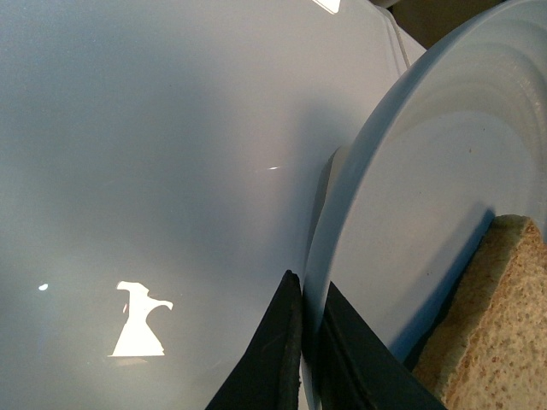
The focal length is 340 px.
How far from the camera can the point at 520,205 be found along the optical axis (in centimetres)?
16.7

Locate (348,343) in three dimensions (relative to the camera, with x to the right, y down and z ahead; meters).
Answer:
(0.016, 0.028, 0.071)

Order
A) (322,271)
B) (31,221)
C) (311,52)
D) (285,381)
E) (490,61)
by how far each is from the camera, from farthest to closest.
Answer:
(311,52), (31,221), (490,61), (322,271), (285,381)

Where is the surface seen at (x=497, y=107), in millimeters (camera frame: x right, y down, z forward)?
(93, -43, 140)

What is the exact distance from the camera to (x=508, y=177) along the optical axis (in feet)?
0.520

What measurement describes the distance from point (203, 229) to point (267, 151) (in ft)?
0.412

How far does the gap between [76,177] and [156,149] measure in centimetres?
7.9

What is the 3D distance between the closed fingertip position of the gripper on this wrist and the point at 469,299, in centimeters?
8.4

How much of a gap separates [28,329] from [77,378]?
61mm

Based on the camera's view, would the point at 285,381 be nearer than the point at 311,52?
Yes

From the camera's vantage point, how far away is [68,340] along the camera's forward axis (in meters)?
0.293

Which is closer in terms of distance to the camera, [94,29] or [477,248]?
[477,248]

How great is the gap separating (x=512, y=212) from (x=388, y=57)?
47.1 centimetres

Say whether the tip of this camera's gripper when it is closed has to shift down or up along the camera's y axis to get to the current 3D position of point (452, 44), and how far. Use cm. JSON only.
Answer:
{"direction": "up", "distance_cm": 6.3}

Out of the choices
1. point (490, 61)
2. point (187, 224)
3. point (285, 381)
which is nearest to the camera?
point (285, 381)

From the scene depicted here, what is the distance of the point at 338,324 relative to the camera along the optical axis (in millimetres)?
76

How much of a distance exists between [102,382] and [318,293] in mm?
310

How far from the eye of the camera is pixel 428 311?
0.458 ft

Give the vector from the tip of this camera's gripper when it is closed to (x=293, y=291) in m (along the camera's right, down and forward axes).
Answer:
(-0.004, -0.001, -0.016)

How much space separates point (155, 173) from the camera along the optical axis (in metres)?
0.343

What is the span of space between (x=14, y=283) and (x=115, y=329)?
0.091 metres

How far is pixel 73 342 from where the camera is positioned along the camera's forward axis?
296 millimetres

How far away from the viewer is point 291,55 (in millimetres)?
446

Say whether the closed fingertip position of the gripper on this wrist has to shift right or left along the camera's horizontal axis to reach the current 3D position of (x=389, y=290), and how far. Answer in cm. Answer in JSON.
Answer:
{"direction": "right", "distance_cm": 3.4}

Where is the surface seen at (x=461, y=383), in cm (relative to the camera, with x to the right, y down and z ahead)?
(6.8, 6.3, 12.2)

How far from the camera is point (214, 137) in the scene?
0.382 metres

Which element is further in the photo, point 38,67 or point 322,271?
point 38,67
